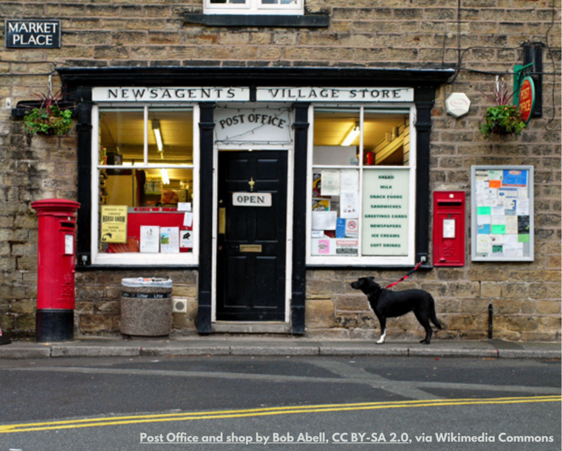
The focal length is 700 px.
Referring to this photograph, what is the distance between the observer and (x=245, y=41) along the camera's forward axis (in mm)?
10500

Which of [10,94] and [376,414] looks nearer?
[376,414]

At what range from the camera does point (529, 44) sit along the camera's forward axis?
34.4 ft

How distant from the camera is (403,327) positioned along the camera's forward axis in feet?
34.5

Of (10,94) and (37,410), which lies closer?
(37,410)

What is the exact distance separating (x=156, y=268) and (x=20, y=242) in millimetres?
2043

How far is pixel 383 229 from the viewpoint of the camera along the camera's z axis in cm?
1072

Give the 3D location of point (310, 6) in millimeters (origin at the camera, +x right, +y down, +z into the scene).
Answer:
(438, -3270, 10508)

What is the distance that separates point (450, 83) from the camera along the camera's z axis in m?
10.6

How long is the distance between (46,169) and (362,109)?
481cm

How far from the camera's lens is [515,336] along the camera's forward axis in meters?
10.5

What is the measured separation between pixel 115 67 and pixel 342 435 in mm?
6912

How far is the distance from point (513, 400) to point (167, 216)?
5916 millimetres

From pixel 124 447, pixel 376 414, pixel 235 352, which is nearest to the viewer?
pixel 124 447

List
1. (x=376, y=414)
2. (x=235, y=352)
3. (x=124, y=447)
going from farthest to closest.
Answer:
(x=235, y=352) > (x=376, y=414) > (x=124, y=447)

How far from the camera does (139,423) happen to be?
5730 millimetres

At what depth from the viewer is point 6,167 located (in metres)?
10.4

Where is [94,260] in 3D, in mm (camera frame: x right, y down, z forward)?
(-2790, 516, 10508)

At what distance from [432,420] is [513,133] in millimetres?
5807

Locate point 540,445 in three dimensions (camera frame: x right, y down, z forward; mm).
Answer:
(1959, 1659, 5305)

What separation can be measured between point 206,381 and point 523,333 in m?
5.39

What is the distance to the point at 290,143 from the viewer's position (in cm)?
1074
